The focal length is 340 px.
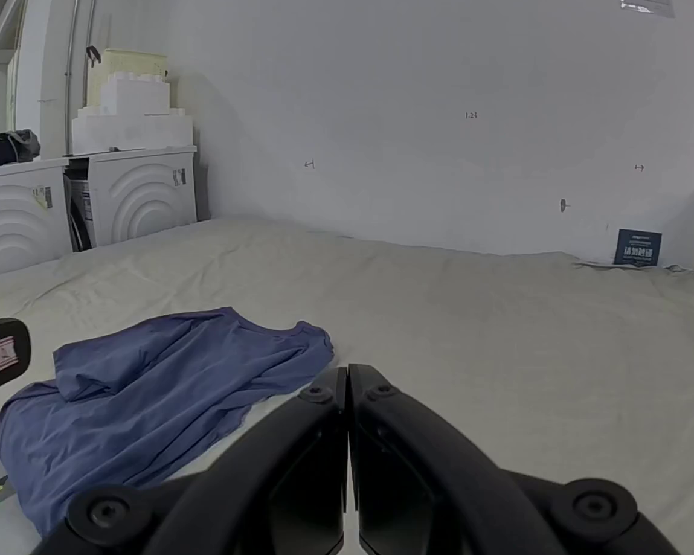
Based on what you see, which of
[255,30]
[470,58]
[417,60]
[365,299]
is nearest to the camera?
[365,299]

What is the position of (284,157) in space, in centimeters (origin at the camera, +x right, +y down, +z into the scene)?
(-27.3, -50.6, 139.2)

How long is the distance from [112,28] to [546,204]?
2.576 metres

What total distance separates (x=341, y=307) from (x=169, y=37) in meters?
1.897

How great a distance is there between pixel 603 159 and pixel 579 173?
0.331 feet

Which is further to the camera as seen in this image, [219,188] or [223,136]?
[219,188]

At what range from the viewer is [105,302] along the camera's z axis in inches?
26.48

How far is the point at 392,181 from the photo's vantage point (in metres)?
1.221

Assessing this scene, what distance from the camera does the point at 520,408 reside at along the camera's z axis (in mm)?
423

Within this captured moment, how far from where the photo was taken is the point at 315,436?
0.078m

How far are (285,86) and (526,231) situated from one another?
3.670 ft

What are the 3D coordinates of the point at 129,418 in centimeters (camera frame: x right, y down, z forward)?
(-28.8, 20.0, 38.5)

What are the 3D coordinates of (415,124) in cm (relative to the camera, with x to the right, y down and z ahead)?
(24.5, -53.5, 111.3)

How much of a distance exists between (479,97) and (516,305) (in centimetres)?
72.7

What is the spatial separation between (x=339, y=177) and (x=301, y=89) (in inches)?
16.06

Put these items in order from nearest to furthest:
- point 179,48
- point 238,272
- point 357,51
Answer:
point 238,272, point 357,51, point 179,48

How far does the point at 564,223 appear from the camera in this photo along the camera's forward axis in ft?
3.294

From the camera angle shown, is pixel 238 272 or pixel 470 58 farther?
pixel 470 58

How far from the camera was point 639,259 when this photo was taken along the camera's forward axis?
91.5 cm

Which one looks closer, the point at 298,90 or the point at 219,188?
the point at 298,90

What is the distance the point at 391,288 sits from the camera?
81.0cm

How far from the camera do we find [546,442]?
0.360m

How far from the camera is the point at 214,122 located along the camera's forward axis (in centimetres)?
150.8
